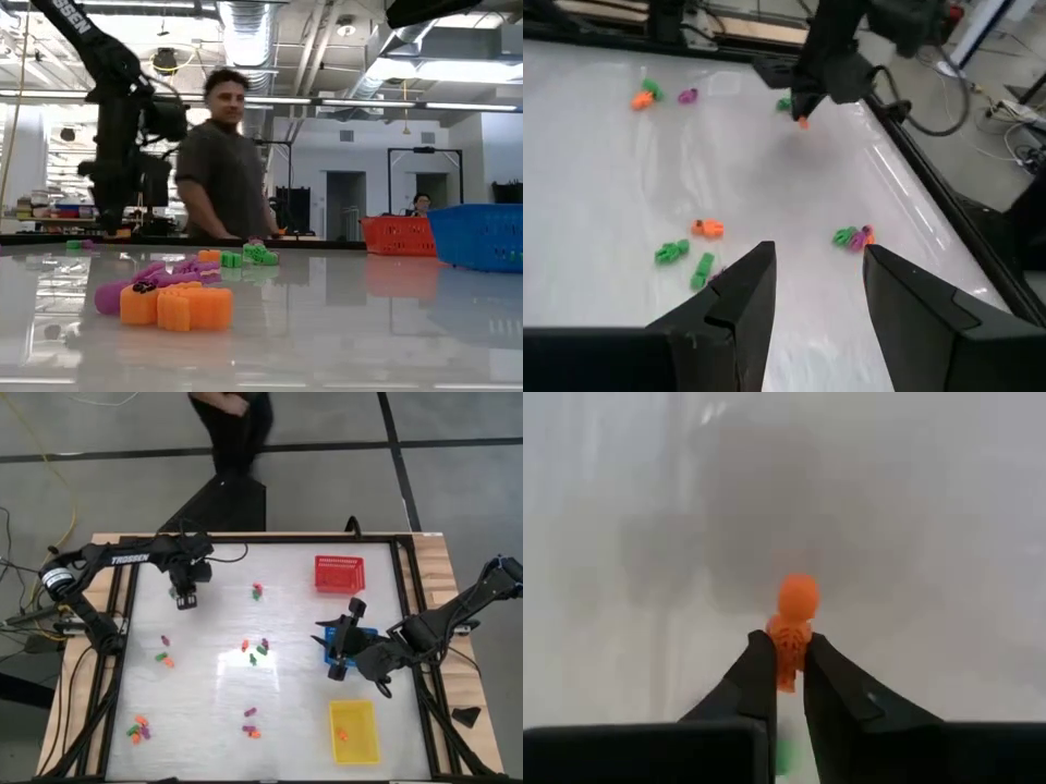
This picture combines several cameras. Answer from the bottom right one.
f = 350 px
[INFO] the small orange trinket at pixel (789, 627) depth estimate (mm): 99
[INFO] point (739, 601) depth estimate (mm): 118
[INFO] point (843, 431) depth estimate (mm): 107
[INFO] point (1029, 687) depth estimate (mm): 131
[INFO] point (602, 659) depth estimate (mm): 120
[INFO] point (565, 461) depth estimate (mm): 104
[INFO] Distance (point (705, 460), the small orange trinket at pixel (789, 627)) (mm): 57
